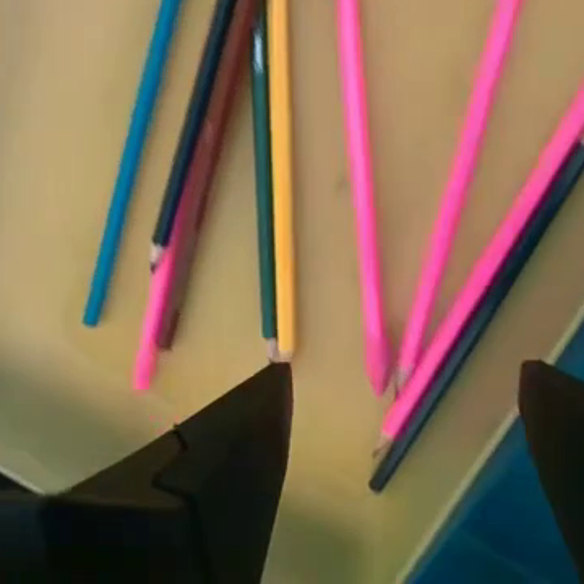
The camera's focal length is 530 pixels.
<question>How would the gripper need to translate, in its own coordinates, for its tips to touch the yellow pencil located at (279, 106) (meters)?</question>
<answer>left by 0.041, up by 0.055 and forward by 0.114</answer>
<question>my fingertips and the brown pencil located at (203, 156), less than 0.23 metres apart? Answer yes or no.</question>
<answer>yes</answer>
<question>What is the depth value of the yellow plastic bin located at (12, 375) (meters)?</question>
<answer>0.240</answer>
